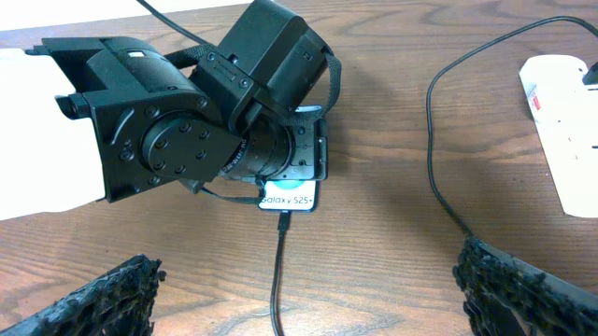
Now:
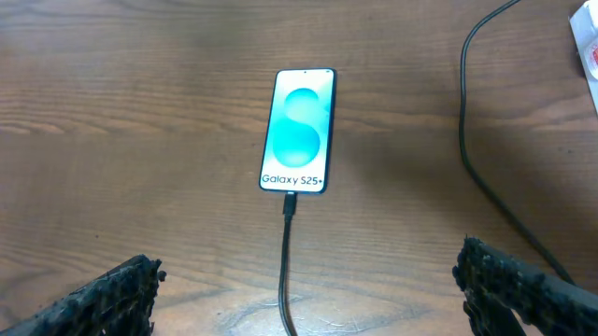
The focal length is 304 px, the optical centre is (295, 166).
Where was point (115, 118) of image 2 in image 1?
hidden
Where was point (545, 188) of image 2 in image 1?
[501, 212]
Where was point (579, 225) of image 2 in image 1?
[531, 244]
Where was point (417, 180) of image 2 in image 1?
[392, 204]
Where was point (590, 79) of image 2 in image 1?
[535, 121]
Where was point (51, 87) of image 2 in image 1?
hidden
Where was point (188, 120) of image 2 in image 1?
hidden
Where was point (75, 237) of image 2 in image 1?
[86, 251]
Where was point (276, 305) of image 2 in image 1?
[265, 315]
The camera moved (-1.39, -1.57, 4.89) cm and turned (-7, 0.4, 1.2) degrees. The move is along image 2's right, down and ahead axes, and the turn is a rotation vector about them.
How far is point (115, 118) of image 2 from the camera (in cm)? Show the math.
Same point in image 1: hidden, so can't triangulate
Estimated depth ≈ 41.8 cm
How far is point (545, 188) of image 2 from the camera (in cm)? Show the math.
Same point in image 1: (501, 212)
Lens distortion: small
Corrected for the turn = (501, 212) rotated by (7, -0.4, -1.2) degrees = (496, 170)
Disparity in x = 496 − 545 = -49 px
Pixels from centre = 496 − 295 = 201 px
Depth = (focal length × move right − pixels from centre × move ahead) ÷ disparity = (304 × (-1.39) − 201 × 4.89) ÷ (-49) = (-422.56 − 982.89) ÷ (-49) = -1405.45 ÷ (-49) = 28.7 cm
